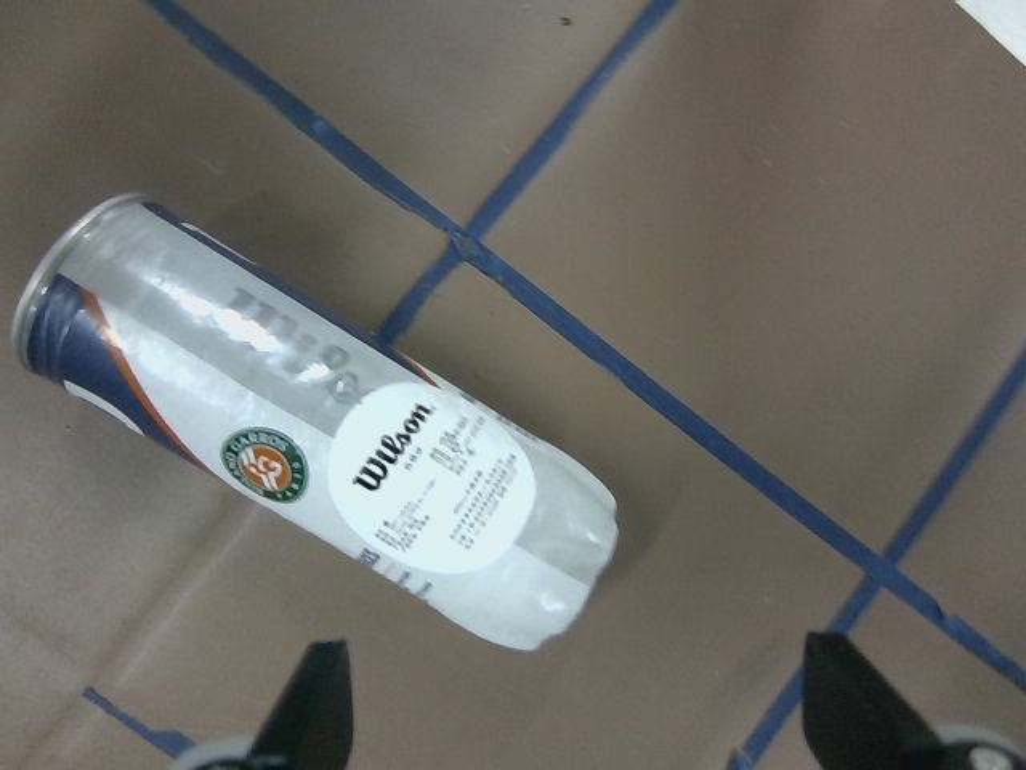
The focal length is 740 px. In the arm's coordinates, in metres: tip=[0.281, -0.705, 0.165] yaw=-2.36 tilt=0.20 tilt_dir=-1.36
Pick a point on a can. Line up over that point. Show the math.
Can: pixel (140, 313)
Where the gripper would land: (524, 580)
Gap right in the image: about -0.123 m
Gap up in the image: about 0.090 m
Image right, in the arm's axes = (cos(yaw), sin(yaw)) = (cos(-2.36), sin(-2.36)) = (-0.710, -0.704)
Image up, in the arm's axes = (-sin(yaw), cos(yaw)) = (0.704, -0.710)
Move = gap right * image right + gap up * image up = -0.123 * (-0.710, -0.704) + 0.090 * (0.704, -0.710) = (0.151, 0.023) m
Goal = tip + move = (0.281, -0.705) + (0.151, 0.023) = (0.432, -0.682) m
Length of the move = sqrt(0.151^2 + 0.023^2) = 0.153 m
Lined up to begin with (within 0.02 m)? 0.153 >= 0.02, so no
